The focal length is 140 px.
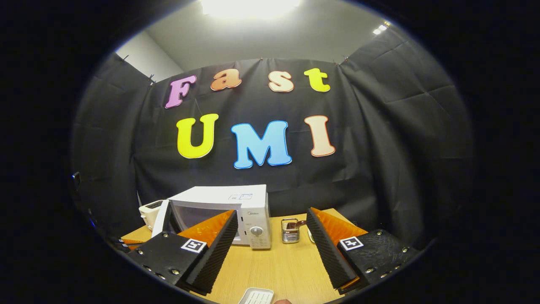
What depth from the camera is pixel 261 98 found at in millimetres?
830

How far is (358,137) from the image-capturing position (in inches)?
29.74

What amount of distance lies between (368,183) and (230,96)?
3.777ft

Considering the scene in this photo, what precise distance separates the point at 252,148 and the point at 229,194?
1.165 feet

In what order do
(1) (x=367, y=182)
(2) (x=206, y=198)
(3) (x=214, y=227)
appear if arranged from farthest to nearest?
(1) (x=367, y=182), (2) (x=206, y=198), (3) (x=214, y=227)

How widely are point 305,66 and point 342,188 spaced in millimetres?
1106

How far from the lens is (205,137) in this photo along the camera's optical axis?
30.74 inches

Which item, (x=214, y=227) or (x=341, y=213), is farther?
(x=341, y=213)

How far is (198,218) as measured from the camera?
50.5cm

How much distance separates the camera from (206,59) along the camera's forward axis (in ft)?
5.143

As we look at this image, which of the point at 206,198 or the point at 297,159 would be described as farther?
the point at 297,159

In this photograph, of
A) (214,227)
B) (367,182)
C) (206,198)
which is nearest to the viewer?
(214,227)

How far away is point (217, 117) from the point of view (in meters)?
0.798

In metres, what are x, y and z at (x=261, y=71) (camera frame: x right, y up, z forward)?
(-0.073, 0.724, 0.856)

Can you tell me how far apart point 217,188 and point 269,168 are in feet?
1.075

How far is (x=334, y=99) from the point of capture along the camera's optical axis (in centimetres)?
83.2

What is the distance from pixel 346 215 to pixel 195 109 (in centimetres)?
132.3

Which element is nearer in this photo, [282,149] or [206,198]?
[206,198]

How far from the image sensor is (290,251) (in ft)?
1.313

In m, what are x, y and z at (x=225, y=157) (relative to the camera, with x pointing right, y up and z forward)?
(-0.272, -0.016, 0.787)

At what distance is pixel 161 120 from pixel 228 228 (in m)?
1.100

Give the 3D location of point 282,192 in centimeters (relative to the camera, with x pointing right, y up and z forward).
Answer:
(7.3, -25.7, 78.0)

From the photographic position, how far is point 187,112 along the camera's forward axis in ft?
2.555
